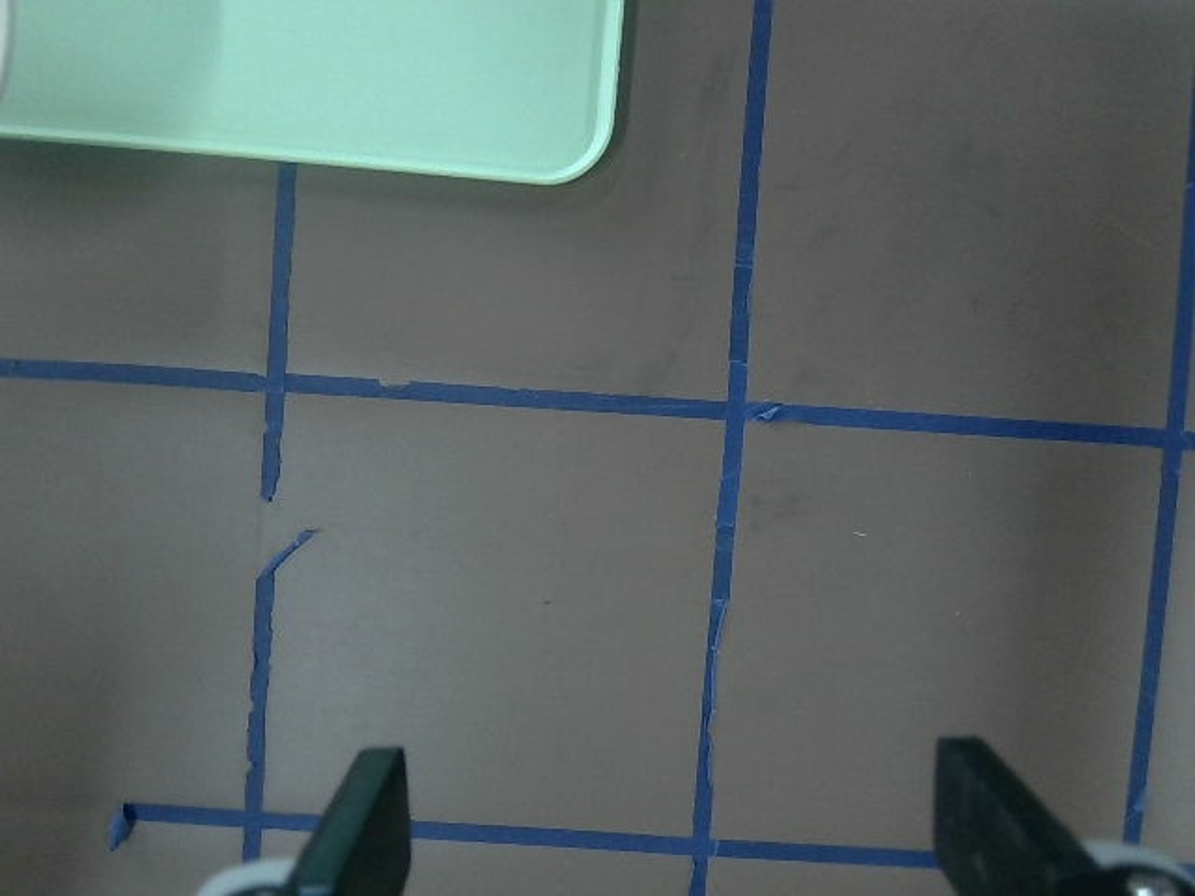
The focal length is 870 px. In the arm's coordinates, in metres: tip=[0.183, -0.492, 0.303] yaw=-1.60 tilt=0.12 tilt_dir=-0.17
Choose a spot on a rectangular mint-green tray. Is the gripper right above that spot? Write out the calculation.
Rectangular mint-green tray: at (467, 88)
Where the gripper would land: (620, 568)
Offset right in the image ~ -0.073 m
Offset up in the image ~ 0.252 m
Image right, in the arm's axes = (cos(yaw), sin(yaw)) = (cos(-1.60), sin(-1.60)) = (-0.029, -1.000)
Image up, in the arm's axes = (-sin(yaw), cos(yaw)) = (1.000, -0.029)
Move = offset right * image right + offset up * image up = -0.073 * (-0.029, -1.000) + 0.252 * (1.000, -0.029) = (0.254, 0.066) m
Goal = tip + move = (0.183, -0.492) + (0.254, 0.066) = (0.437, -0.426) m
Distance to move = sqrt(0.254**2 + 0.066**2) = 0.262 m
Lined up (within 0.02 m)? 0.262 >= 0.02, so no
